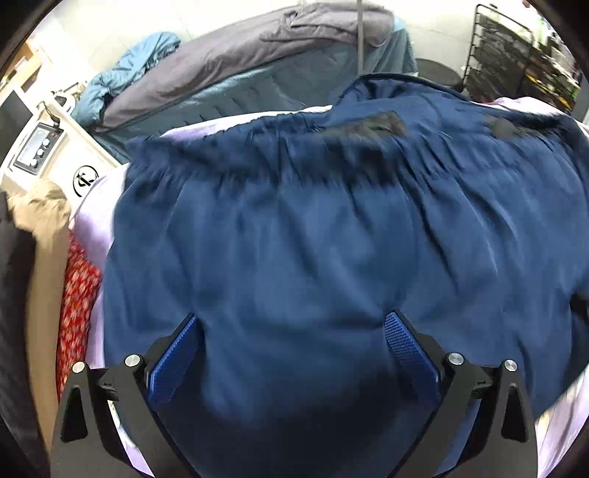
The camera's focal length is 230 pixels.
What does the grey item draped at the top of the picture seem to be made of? Fabric
the depth at pixel (458,281)? Use inches. I'd say 4.0 inches.
Say how far pixel (317,66) is from the large dark blue garment at (313,239). Use inches. Somewhere around 26.2 inches.
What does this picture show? A pair of black gripper fingers with blue pads is held over a dark blue item with a gathered edge, with more cloth and some equipment around it.
What's the distance from my viewpoint to pixel (418,71)? Use inches. I'd estimate 22.4 inches.
How much farther into the scene does pixel (317,66) lie than pixel (369,314)? Use inches. 15.8 inches more distance.
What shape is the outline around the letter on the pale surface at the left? A circle
